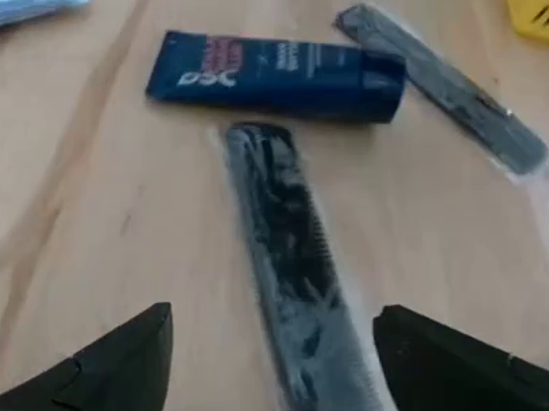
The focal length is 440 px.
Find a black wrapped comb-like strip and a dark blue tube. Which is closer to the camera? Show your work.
Black wrapped comb-like strip: at (294, 322), depth ≈ 14.1 cm
Dark blue tube: at (267, 76), depth ≈ 17.4 cm
Depths: 14.1 < 17.4
Closer: black wrapped comb-like strip
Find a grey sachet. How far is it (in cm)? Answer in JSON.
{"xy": [444, 88], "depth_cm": 22.2}
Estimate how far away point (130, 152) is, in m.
0.165
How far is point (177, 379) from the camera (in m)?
0.127
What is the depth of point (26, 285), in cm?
13.2
